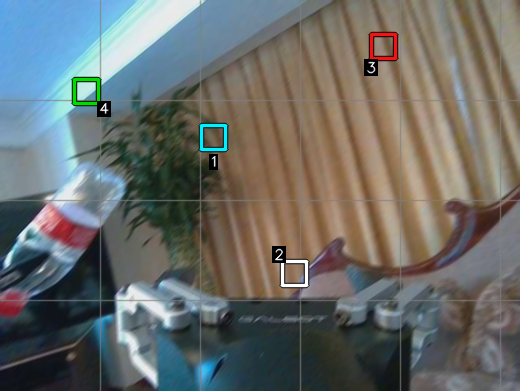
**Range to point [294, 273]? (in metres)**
~2.43 meters.

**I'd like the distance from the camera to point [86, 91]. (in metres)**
~2.30 meters.

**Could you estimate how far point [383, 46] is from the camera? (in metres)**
~1.93 meters.

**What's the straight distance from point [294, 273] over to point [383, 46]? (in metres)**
~1.65 meters.

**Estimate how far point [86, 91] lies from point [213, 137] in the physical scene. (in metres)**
~1.00 meters.

